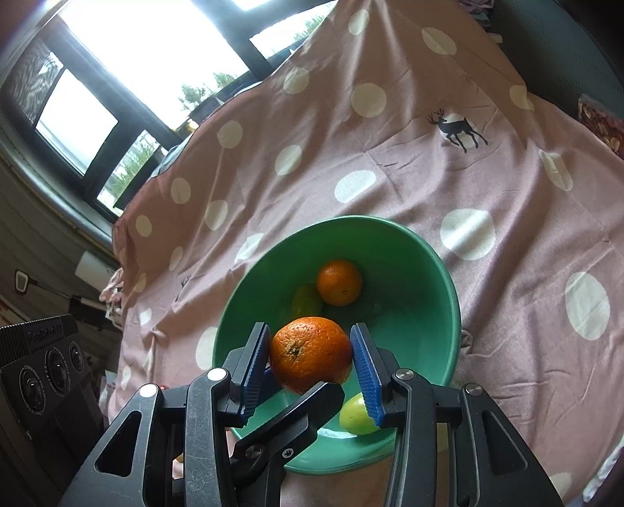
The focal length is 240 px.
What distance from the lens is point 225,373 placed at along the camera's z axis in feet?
0.254

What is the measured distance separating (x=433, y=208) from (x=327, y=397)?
240mm

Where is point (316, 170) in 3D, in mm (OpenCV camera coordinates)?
(9, -177, 412)

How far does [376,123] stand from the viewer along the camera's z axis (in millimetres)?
358

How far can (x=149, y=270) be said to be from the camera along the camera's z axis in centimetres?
63.4

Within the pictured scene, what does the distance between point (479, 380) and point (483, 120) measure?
1.205 ft

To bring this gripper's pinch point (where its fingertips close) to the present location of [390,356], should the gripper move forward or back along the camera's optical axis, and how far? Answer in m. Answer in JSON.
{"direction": "back", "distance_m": 0.039}

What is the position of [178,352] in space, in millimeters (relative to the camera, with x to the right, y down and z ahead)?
(-247, 157, 378)

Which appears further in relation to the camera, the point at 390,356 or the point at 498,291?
the point at 498,291

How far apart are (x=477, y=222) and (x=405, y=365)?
16.8cm

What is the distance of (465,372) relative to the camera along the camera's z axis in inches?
5.97

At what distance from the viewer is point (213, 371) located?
7.8 centimetres

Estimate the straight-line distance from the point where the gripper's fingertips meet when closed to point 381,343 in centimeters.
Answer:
10.4

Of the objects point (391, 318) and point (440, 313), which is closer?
point (440, 313)

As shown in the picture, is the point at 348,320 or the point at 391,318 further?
the point at 348,320

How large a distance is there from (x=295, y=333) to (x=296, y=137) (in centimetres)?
44.3

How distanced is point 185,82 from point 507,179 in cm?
136.8

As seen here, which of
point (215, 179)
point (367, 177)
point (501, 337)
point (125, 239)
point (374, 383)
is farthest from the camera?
point (125, 239)

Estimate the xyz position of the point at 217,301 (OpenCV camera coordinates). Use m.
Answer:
(-0.146, 0.052, 0.355)

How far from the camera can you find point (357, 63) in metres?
0.325

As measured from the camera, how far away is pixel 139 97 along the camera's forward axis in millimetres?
736

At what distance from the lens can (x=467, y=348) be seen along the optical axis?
0.161 meters

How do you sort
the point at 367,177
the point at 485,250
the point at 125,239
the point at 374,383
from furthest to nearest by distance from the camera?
the point at 125,239, the point at 367,177, the point at 485,250, the point at 374,383

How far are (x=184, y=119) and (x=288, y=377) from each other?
1378mm

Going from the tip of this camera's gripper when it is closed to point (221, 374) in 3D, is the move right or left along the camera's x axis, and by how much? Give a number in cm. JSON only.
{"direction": "left", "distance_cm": 3.4}

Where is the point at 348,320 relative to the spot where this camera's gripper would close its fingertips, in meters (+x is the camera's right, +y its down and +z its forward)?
(0.036, 0.017, 0.109)

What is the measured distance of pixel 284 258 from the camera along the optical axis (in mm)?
243
